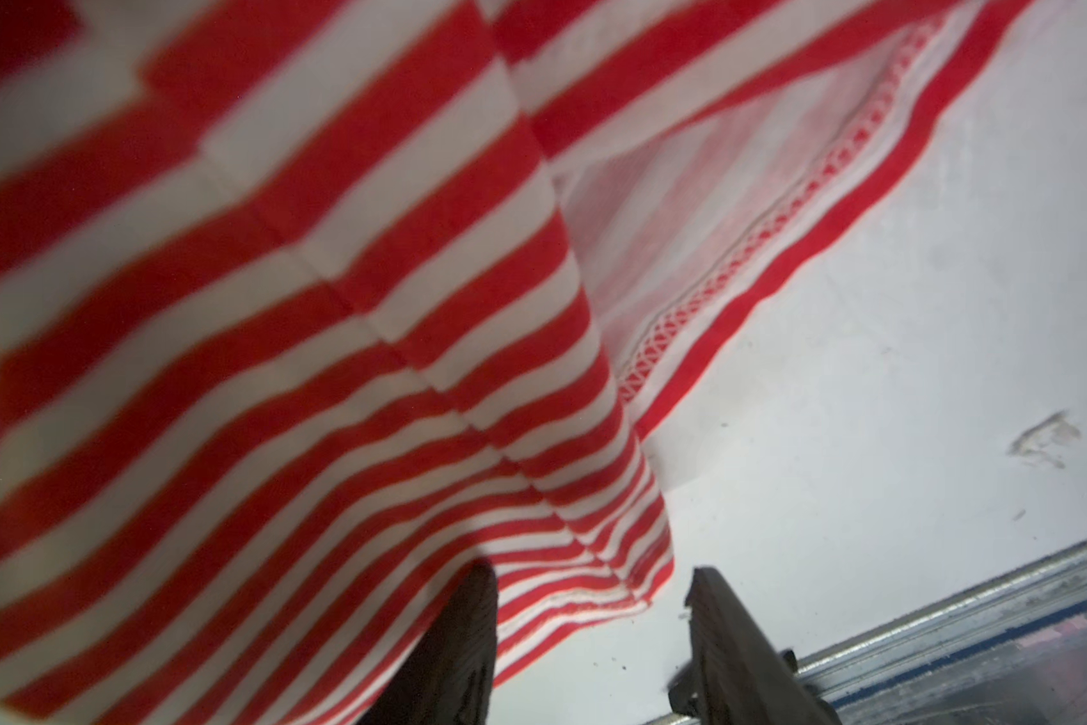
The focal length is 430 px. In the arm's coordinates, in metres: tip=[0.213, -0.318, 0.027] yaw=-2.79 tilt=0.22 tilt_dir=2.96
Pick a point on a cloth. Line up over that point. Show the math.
Cloth: pixel (317, 177)
Going straight down, the gripper lands at: (583, 558)
Gap right in the image ≈ -0.027 m
Gap up in the image ≈ 0.084 m
Image right, in the arm's axes = (cos(yaw), sin(yaw)) = (cos(-2.79), sin(-2.79)) = (-0.939, -0.344)
Image up, in the arm's axes = (-sin(yaw), cos(yaw)) = (0.344, -0.939)
Move = gap right × image right + gap up × image up = -0.027 × (-0.939, -0.344) + 0.084 × (0.344, -0.939) = (0.054, -0.070) m
New position = tip + move = (0.213, -0.318) + (0.054, -0.070) = (0.267, -0.388) m
Length of the move = √(0.054² + (-0.070)²) = 0.088 m
Lined up before the move (within 0.02 m)? 0.088 ≥ 0.02, so no
